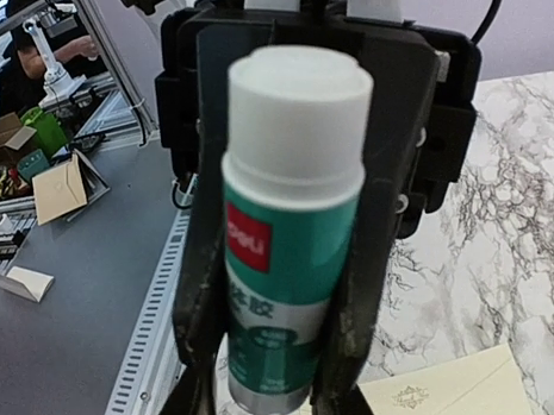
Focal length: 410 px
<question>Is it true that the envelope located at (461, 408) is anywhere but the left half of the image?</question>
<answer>Yes.</answer>
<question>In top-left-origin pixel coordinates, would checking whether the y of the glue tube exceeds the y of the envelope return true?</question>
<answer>No.</answer>
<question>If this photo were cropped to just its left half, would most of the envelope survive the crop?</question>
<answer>No.</answer>
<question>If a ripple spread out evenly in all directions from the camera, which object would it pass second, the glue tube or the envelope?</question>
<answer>The envelope.</answer>
